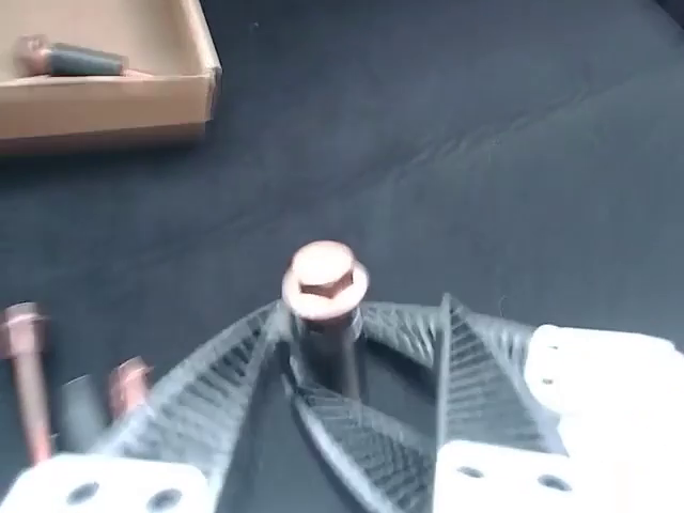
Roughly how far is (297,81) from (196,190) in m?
0.09

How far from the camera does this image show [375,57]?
0.972 feet

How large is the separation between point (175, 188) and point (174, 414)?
0.529 ft

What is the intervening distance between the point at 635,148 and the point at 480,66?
0.12 metres

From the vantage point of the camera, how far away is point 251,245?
232 millimetres

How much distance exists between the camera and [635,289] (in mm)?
289

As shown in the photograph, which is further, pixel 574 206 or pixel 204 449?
pixel 574 206

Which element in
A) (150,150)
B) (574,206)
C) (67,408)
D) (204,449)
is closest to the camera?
(204,449)

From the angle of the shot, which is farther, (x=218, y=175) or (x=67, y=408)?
(x=218, y=175)

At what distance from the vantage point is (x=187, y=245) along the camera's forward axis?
0.732 ft

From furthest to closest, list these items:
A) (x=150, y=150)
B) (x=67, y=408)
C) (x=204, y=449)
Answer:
(x=150, y=150)
(x=67, y=408)
(x=204, y=449)

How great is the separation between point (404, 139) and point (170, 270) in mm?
149

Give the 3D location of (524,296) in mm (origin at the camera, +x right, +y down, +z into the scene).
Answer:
(105, 26, 266)

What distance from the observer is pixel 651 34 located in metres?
0.39

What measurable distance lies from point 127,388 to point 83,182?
0.10 meters

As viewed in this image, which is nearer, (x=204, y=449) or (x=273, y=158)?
(x=204, y=449)

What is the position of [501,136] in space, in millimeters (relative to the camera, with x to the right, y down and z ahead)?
(106, -70, 302)

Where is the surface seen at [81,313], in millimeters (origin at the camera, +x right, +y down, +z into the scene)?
(-103, 26, 201)

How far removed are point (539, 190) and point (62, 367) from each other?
26.7 centimetres

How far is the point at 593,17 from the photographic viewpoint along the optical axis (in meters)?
0.37

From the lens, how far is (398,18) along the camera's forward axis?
31.3 cm

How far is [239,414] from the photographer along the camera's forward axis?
0.300 feet

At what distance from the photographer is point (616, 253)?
295mm
